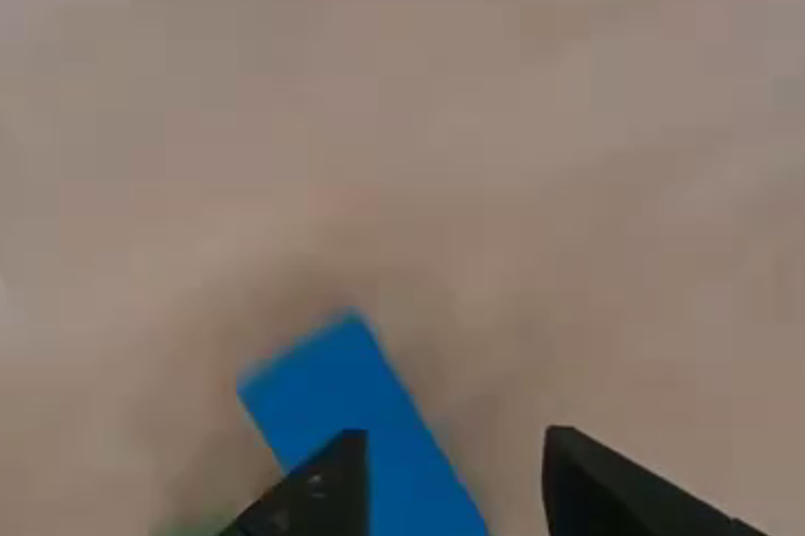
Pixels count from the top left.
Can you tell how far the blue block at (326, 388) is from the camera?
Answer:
0.144 metres
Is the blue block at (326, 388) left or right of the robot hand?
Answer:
left
